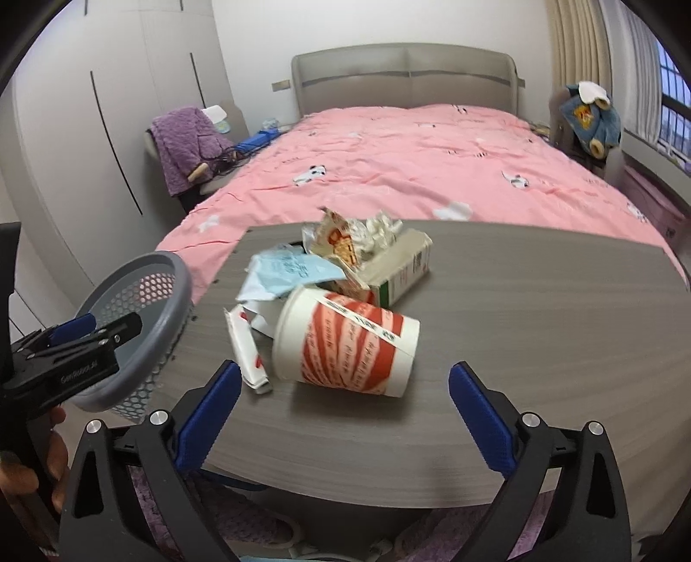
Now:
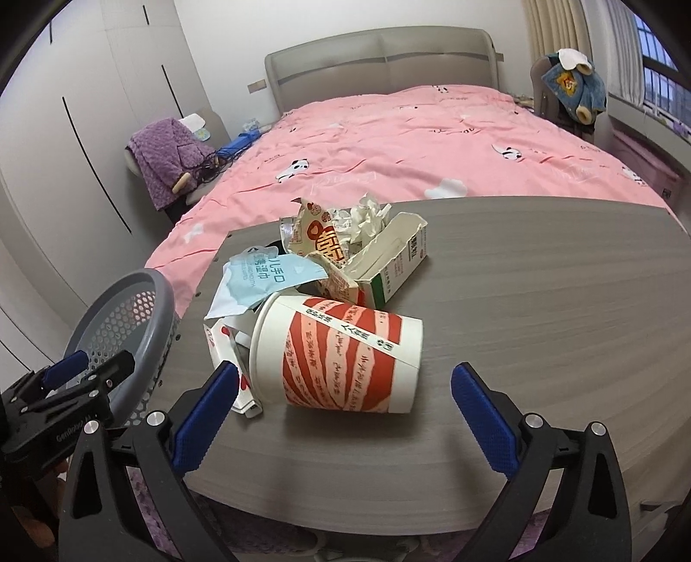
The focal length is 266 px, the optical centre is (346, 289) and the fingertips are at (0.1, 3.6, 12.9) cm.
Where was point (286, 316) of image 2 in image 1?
[310, 305]
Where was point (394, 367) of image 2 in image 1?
[394, 354]
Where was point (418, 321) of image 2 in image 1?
[416, 322]
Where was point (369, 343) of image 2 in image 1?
[376, 332]
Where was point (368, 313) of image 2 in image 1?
[376, 310]
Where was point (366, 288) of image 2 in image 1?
[375, 291]
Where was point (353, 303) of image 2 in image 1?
[364, 301]
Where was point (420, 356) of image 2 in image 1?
[415, 349]
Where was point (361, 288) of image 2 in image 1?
[371, 290]
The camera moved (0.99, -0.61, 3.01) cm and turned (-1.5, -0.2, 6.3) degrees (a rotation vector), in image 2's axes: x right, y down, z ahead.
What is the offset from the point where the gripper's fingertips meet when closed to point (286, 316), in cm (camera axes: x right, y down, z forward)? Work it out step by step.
Match in image 1: (310, 305)
Lens distortion: small
Without the rotation = (310, 305) rotated by (1.5, 0.2, -6.3) degrees = (313, 302)
Disparity in x = 313 − 286 = 27 px
Pixels from centre = 313 − 346 = -33 px
Depth = (focal length × move right − pixels from centre × move ahead) ÷ disparity = (266 × 0.99 − (-33) × 3.01) ÷ 27 = (263.34 − (-99.33)) ÷ 27 = 362.67 ÷ 27 = 13.4 cm
Right of the camera = (x − centre x) × depth ÷ focal length = (286 − 346) × 13.4 ÷ 266 = -3.0 cm
Down from the camera = (y − centre y) × depth ÷ focal length = (316 − 289) × 13.4 ÷ 266 = 1.4 cm
From the fingertips = (right, down, depth) − fingertips = (-3.0, 1.4, 13.4) − (0.1, 3.6, 12.9) = (-3.1, -2.2, 0.5) cm
Would the fingertips close on that exact spot? no
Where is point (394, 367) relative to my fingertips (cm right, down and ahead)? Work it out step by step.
Match in image 1: (394, 354)
Lens distortion: small
Without the rotation = (394, 354) rotated by (1.5, 0.2, -6.3) degrees = (401, 341)
Disparity in y = 341 − 367 = -26 px
Pixels from centre = 341 − 289 = 52 px
Depth = (focal length × move down − pixels from centre × move ahead) ÷ disparity = (266 × (-0.61) − 52 × 3.01) ÷ (-26) = (-162.26 − 156.52) ÷ (-26) = -318.78 ÷ (-26) = 12.3 cm
Right of the camera = (x − centre x) × depth ÷ focal length = (394 − 346) × 12.3 ÷ 266 = 2.2 cm
Down from the camera = (y − centre y) × depth ÷ focal length = (367 − 289) × 12.3 ÷ 266 = 3.6 cm
From the fingertips = (right, down, depth) − fingertips = (2.2, 3.6, 12.3) − (0.1, 3.6, 12.9) = (2.1, 0.0, -0.6) cm
Would the fingertips close on that exact spot? maybe
